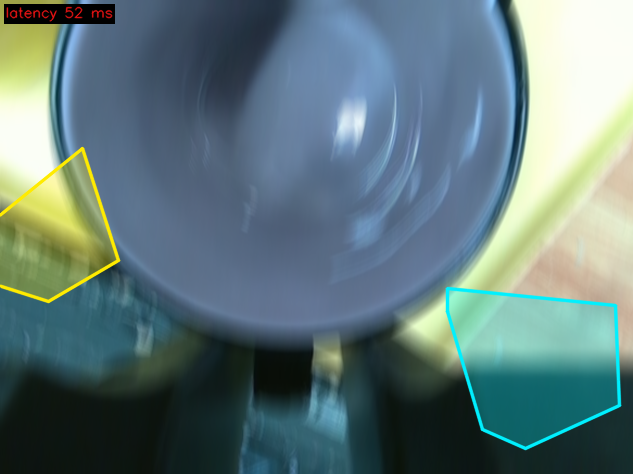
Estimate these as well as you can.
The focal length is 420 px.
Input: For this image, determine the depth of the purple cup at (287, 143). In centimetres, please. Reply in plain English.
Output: In camera coordinates, the purple cup at (287, 143) has a depth of 11.2 centimetres.
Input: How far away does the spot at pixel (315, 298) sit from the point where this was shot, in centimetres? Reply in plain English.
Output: Looking through the camera, the spot at pixel (315, 298) is about 8.8 centimetres away.
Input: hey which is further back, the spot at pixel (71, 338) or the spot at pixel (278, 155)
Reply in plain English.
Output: Between the spot at pixel (278, 155) and the spot at pixel (71, 338), the one that lies farther from the camera is the spot at pixel (71, 338).
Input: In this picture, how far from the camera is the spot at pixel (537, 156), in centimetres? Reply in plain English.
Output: The photo places the spot at pixel (537, 156) at a depth of 16.6 centimetres.
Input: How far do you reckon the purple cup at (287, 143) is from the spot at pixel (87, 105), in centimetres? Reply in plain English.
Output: The real-world distance between the purple cup at (287, 143) and the spot at pixel (87, 105) is approximately 5.0 centimetres.
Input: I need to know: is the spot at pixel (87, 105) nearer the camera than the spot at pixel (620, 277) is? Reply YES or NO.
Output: YES
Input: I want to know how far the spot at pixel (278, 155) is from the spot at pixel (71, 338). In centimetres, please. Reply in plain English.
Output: Measured in 3D, the distance from the spot at pixel (278, 155) to the spot at pixel (71, 338) is 14.6 centimetres.
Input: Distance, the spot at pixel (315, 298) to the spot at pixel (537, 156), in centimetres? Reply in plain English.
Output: A string stretched from the spot at pixel (315, 298) to the spot at pixel (537, 156) would measure 12.6 centimetres.
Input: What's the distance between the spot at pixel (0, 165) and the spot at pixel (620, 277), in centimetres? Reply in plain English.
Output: A straight line from the spot at pixel (0, 165) to the spot at pixel (620, 277) would be 26.4 centimetres long.
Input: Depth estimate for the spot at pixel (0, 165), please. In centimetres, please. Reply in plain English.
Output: From where the picture was taken, the spot at pixel (0, 165) is about 15.9 centimetres away.
